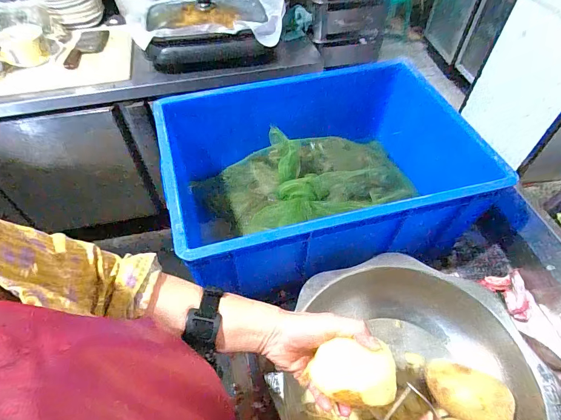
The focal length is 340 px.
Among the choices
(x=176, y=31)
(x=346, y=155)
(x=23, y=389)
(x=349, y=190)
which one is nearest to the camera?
(x=23, y=389)

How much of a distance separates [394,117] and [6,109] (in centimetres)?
112.2

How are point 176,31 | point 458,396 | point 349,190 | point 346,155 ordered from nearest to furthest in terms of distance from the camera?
point 458,396
point 349,190
point 346,155
point 176,31

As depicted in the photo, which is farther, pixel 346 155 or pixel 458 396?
pixel 346 155

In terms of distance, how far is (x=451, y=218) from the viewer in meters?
0.570

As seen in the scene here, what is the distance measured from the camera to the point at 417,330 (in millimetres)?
555

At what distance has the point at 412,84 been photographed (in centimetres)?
71.8

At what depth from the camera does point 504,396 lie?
44.5cm

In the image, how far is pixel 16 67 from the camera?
1.084 m

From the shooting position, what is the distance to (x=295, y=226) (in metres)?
0.463

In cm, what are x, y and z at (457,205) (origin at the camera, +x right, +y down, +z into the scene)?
(27.9, -0.7, 54.4)

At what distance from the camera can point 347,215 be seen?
1.559 feet

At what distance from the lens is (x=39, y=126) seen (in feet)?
3.583

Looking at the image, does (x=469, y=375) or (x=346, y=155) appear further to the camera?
(x=346, y=155)

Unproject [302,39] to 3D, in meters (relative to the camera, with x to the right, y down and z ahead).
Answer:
(0.079, -0.627, 1.267)

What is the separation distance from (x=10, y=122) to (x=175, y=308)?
107.1cm

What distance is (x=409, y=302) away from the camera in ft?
1.875

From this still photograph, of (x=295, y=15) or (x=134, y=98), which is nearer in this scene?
(x=134, y=98)

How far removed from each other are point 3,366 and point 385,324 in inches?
20.50

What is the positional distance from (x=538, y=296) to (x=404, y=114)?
45.1 centimetres

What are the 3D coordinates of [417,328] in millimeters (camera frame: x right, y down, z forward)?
(222, 192, 557)

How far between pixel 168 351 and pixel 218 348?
4.02 inches

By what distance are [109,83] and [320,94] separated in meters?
0.721
